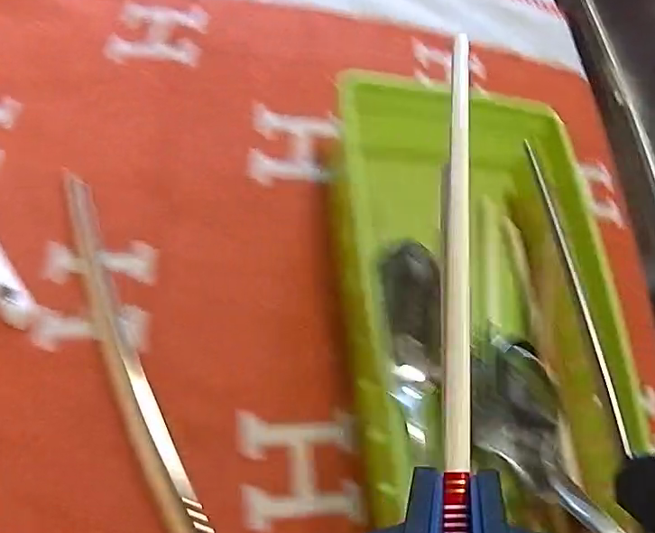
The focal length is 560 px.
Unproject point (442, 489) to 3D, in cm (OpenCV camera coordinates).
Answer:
(2.2, 4.5, 10.5)

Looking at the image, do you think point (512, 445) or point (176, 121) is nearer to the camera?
point (512, 445)

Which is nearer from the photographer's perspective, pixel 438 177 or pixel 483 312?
pixel 483 312

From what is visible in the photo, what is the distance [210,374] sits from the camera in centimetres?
21.5

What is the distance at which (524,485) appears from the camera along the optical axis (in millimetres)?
210

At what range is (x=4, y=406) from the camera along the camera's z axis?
187mm

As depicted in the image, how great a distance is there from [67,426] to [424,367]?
0.475 feet

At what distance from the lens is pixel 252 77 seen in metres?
0.279

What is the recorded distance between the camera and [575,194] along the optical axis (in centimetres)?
25.3

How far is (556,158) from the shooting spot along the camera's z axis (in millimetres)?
266

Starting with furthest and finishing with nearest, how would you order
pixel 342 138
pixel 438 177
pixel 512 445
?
pixel 438 177 → pixel 342 138 → pixel 512 445

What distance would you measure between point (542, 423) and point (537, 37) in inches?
11.44

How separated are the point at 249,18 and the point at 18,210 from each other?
162 millimetres

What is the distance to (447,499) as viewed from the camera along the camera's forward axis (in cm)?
10.4

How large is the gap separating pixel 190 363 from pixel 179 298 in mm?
27

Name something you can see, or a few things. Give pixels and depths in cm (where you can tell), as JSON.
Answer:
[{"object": "metal chopstick", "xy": [149, 417], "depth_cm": 19.8}, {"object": "green tray", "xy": [364, 163]}, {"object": "pale wooden chopstick", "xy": [460, 236]}]

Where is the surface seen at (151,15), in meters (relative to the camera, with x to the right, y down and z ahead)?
(-0.105, -0.139, 0.279)

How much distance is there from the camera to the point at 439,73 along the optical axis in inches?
12.54
